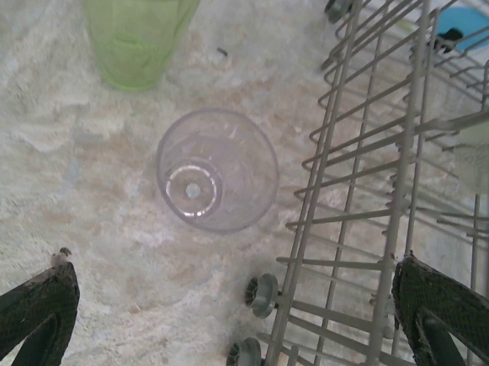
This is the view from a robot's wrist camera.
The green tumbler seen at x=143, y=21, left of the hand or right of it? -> left
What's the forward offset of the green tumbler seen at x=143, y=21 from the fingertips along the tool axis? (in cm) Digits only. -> 13.8
